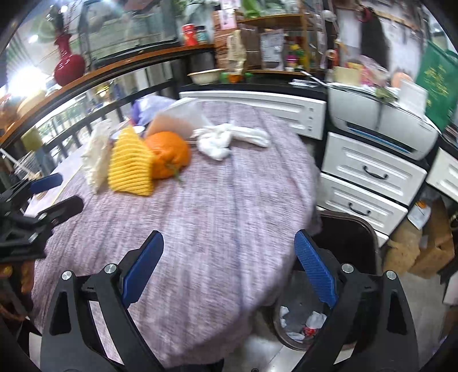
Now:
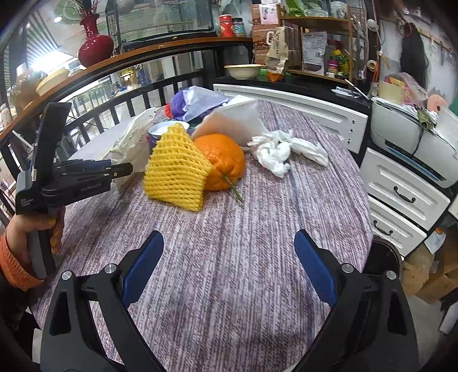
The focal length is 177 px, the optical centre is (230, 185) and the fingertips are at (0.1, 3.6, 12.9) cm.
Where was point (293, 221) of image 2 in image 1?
[228, 194]
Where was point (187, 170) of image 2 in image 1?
[137, 162]
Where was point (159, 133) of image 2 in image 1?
[118, 137]
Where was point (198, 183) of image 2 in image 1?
[146, 171]
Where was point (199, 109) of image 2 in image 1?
[152, 114]
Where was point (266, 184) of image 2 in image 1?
[207, 168]
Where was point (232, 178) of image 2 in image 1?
[175, 165]
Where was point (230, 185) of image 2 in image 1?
[174, 171]
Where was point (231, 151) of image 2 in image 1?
[173, 143]
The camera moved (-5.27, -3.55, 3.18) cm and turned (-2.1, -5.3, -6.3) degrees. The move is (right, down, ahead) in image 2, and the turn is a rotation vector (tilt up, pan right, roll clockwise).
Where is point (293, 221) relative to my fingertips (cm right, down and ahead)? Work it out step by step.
Same point in image 1: (228, 194)
Lens distortion: too large to triangulate
Estimated depth: about 17.8 cm
Right of the camera: about 6.8 cm
Down from the camera: about 3.9 cm
From the fingertips = (right, down, depth) - fingertips = (6.8, 3.9, 17.8) - (0.1, 3.6, 12.9) = (6.7, 0.3, 4.9) cm
Between the fingers? no
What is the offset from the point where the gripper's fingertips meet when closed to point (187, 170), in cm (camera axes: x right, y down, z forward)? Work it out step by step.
Same point in image 1: (137, 162)
Lens distortion: too large to triangulate
Estimated depth: about 19.0 cm
Right of the camera = (x - centre x) * depth / focal length = (187 - 230) * 19.0 / 177 = -4.6 cm
Down from the camera = (y - centre y) * depth / focal length = (170 - 185) * 19.0 / 177 = -1.6 cm
From the fingertips = (right, down, depth) - fingertips = (-4.6, -1.6, 19.0) - (0.1, 3.6, 12.9) = (-4.7, -5.2, 6.1) cm
Between the fingers? no
